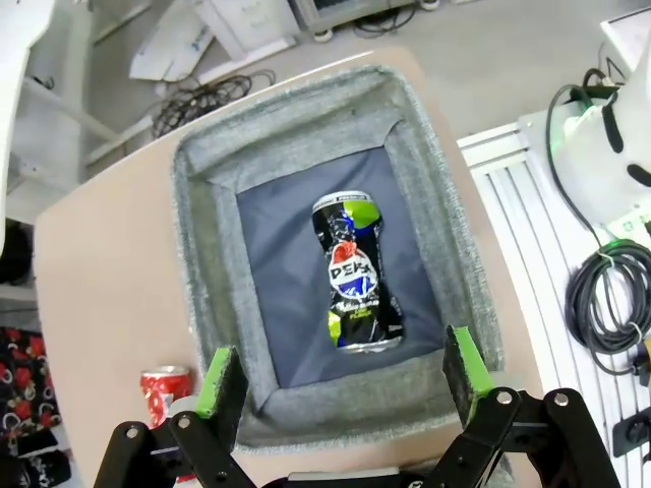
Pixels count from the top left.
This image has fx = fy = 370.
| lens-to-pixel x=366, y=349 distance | 0.278 m |
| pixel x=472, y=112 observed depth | 1.173 m |
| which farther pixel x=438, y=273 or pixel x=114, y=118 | pixel x=114, y=118 |
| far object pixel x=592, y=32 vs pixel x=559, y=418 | pixel x=592, y=32 |
